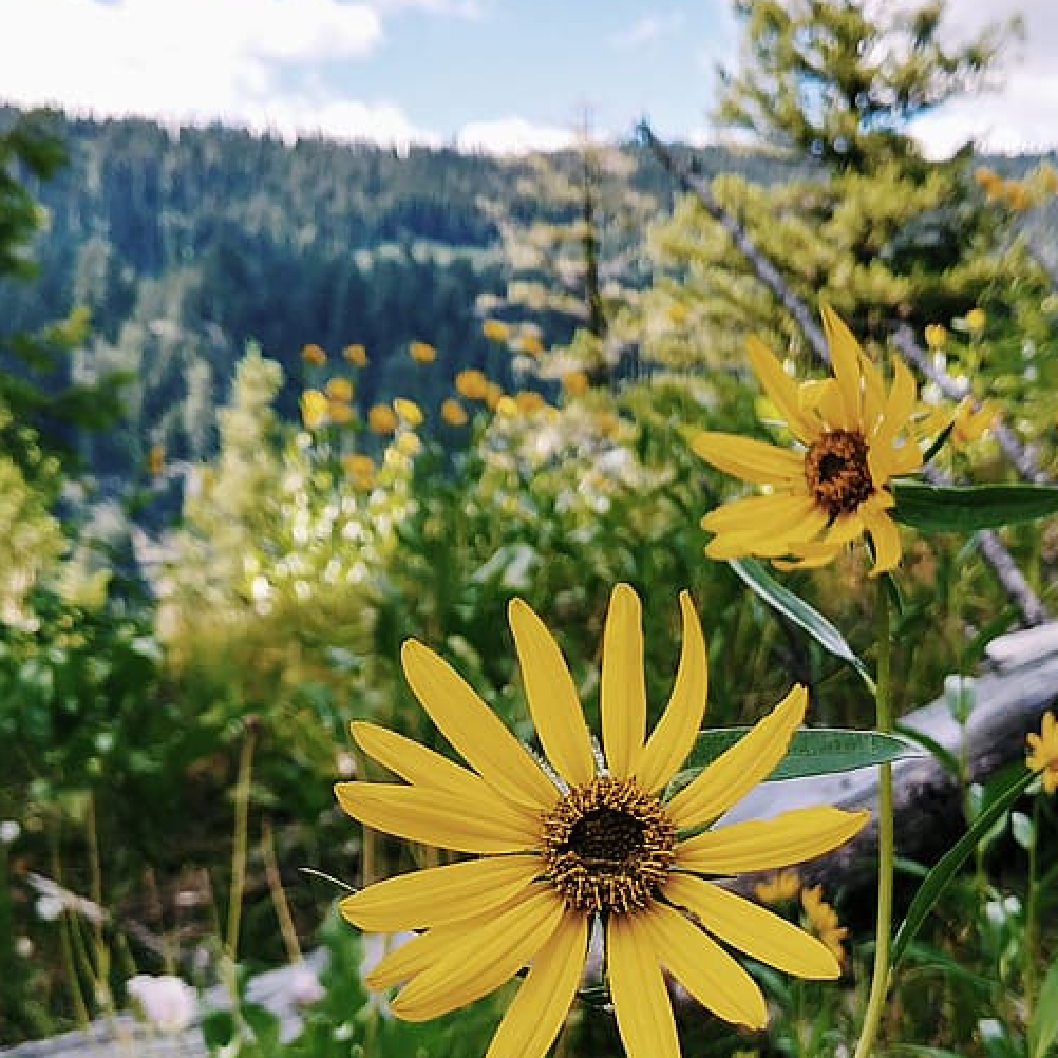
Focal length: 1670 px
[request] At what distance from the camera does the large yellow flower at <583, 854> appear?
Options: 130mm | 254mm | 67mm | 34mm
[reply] 254mm
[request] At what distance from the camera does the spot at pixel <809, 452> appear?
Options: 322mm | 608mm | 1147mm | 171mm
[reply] 322mm
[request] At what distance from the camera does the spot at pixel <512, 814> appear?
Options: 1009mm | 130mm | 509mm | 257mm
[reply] 257mm
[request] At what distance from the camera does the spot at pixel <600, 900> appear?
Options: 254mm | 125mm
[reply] 254mm
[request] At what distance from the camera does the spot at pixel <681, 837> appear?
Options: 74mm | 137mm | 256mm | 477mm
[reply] 256mm
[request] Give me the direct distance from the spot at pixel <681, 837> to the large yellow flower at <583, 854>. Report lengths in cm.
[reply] 1.5cm.
